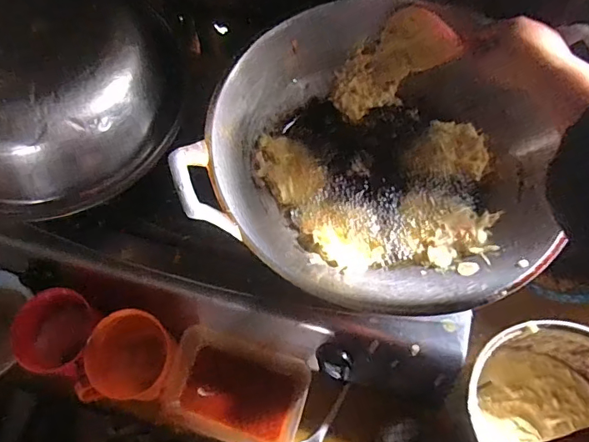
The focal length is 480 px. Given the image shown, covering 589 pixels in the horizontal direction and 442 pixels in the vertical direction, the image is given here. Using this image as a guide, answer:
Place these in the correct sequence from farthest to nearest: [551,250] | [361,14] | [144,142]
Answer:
[361,14] → [144,142] → [551,250]

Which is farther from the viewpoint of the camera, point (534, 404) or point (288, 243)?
point (534, 404)

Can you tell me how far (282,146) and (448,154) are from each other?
0.205 m

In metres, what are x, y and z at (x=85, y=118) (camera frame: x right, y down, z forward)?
(-0.219, -0.107, 0.479)

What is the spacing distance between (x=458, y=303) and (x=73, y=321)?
1.666 ft

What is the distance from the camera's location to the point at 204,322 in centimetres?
62.2

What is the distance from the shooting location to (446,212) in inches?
22.98

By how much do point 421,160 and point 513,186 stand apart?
10.6 centimetres

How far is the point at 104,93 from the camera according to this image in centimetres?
49.4

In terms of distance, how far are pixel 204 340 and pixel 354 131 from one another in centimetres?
34.2

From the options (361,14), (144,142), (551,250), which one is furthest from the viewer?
(361,14)

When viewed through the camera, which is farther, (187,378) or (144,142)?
(187,378)

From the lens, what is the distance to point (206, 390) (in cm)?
62.9

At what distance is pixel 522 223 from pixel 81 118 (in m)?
0.484

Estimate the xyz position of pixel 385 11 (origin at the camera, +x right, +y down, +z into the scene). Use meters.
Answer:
(0.109, -0.258, 0.605)

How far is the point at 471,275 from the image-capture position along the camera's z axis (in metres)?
0.521

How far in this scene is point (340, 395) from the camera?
630mm

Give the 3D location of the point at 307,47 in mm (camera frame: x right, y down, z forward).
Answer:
(15, -218, 609)

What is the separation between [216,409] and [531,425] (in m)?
0.391

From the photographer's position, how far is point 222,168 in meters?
0.525

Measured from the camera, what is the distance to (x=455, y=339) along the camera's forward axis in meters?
0.575

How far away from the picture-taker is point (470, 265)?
1.736 feet

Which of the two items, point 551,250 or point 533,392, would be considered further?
point 533,392
